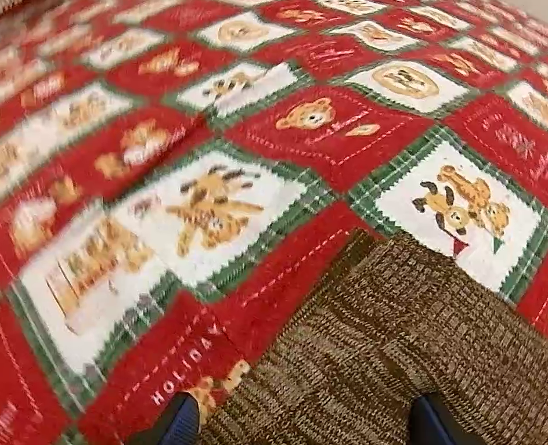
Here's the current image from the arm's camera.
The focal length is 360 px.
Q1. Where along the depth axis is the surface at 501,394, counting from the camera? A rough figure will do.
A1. Approximately 9 cm.

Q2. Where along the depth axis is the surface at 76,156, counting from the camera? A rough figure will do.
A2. Approximately 20 cm.

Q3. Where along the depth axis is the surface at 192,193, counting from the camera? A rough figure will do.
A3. Approximately 17 cm.

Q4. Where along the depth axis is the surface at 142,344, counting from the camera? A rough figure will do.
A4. Approximately 12 cm.

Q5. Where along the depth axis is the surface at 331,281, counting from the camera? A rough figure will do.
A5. Approximately 13 cm.

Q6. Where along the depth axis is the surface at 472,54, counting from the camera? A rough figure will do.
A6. Approximately 29 cm.

